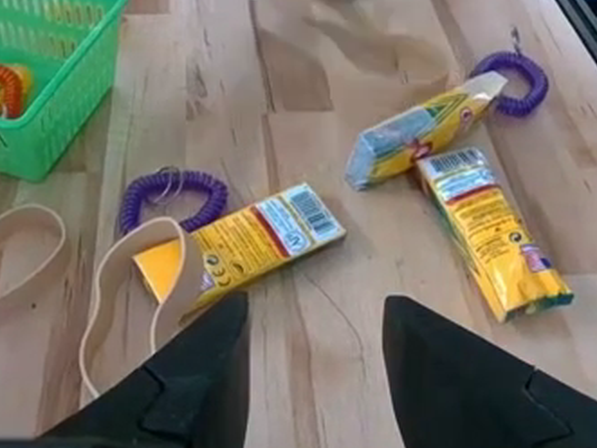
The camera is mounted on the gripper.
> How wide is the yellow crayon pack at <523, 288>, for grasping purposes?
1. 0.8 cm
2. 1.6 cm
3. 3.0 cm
3. 3.0 cm
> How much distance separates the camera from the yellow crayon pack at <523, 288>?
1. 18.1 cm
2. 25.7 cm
2. 25.7 cm
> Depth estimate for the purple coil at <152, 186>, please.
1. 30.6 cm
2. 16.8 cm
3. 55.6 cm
1. 30.6 cm
